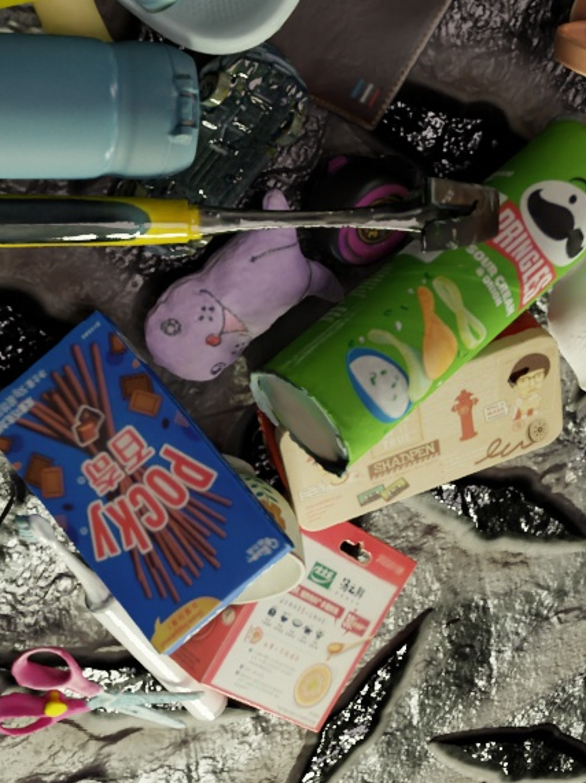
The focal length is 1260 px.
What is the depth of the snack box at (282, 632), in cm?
78.7
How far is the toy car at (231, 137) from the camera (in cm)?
62.3
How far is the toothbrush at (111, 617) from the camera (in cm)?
75.7
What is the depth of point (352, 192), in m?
0.657
